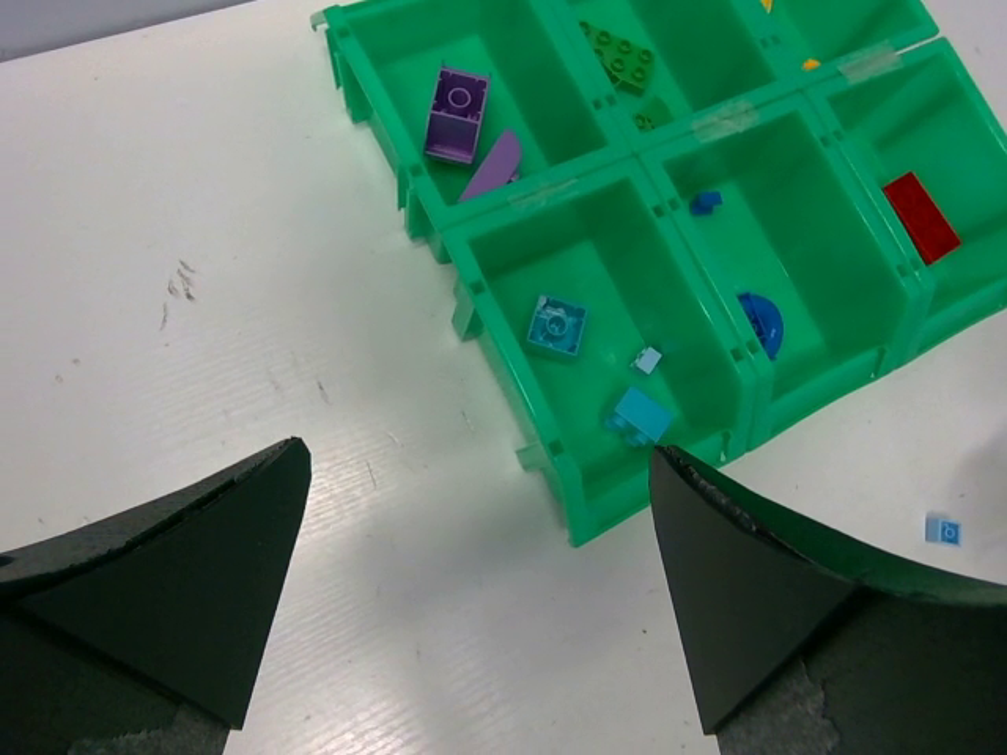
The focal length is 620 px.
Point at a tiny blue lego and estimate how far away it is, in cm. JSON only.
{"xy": [557, 321], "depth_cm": 38.1}
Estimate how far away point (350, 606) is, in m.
0.345
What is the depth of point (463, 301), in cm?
33.3
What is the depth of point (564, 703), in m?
0.352
